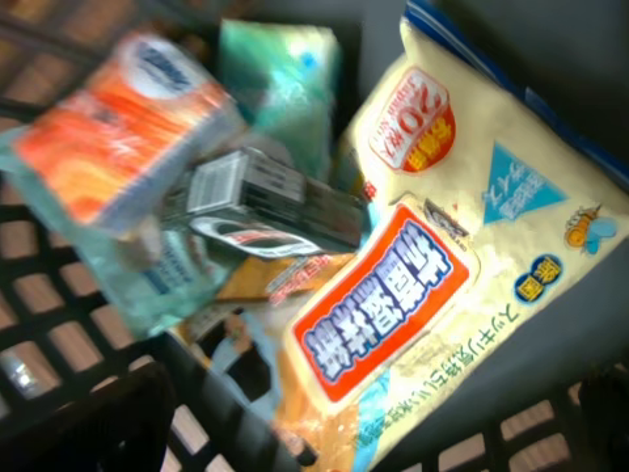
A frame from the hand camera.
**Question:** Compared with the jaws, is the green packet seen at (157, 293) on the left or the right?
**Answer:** Easy: left.

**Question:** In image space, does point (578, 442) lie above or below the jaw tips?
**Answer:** Point (578, 442) appears below the jaw tips in the shot.

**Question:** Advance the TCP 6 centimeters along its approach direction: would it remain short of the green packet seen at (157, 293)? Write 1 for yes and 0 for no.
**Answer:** 1

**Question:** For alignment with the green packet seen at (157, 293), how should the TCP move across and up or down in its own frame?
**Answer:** You'd move 11.0 centimeters left and 5.0 centimeters down.

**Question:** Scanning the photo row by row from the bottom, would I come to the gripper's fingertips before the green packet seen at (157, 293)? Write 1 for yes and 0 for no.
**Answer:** 1.

